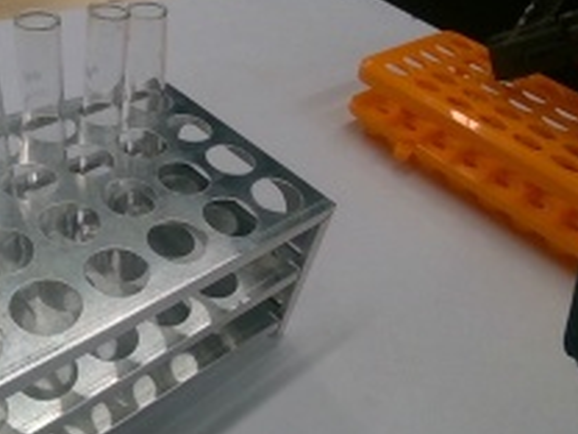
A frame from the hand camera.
How far away from the viewer does the surface at column 37, row 159 sit? I need it in mm. Reply in plain English.
Answer: Seen from the camera, the surface at column 37, row 159 lies at a depth of 193 millimeters.
How far away from the viewer does the surface at column 81, row 248 sit? I need it in mm. Reply in plain English.
Answer: Seen from the camera, the surface at column 81, row 248 lies at a depth of 169 millimeters.
How far away from the viewer does the surface at column 465, row 290 sit? I need it in mm. Reply in plain English.
Answer: Seen from the camera, the surface at column 465, row 290 lies at a depth of 324 millimeters.
How far away from the viewer does the surface at column 493, row 6 sit? I need it in mm. Reply in plain English.
Answer: Seen from the camera, the surface at column 493, row 6 lies at a depth of 1181 millimeters.
How far away from the viewer does the surface at column 465, row 162 sit? I need it in mm. Reply in plain English.
Answer: Seen from the camera, the surface at column 465, row 162 lies at a depth of 384 millimeters.
